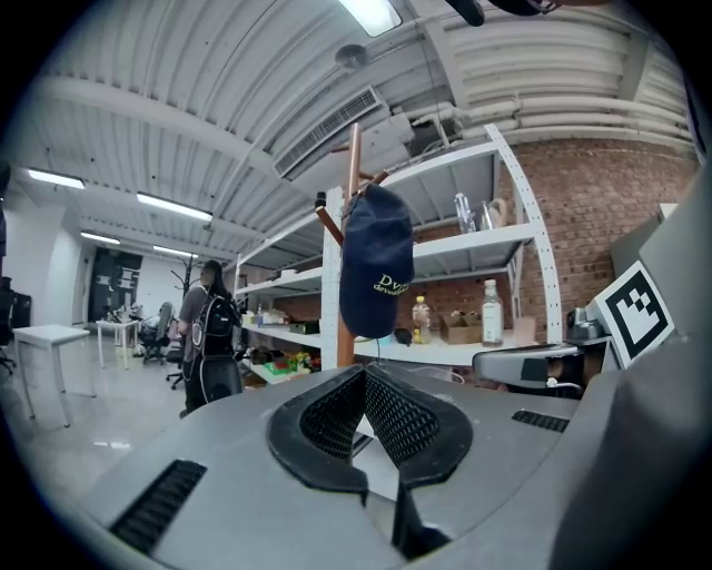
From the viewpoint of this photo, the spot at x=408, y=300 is 1.331 metres away.
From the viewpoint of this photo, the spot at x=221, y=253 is 4.021 metres away.
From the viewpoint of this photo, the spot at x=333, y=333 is 0.875 metres away.
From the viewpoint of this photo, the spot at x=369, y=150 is 1.270 metres away.
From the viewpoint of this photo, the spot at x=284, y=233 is 1.365 metres away.
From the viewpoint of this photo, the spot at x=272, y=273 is 2.665 metres away.
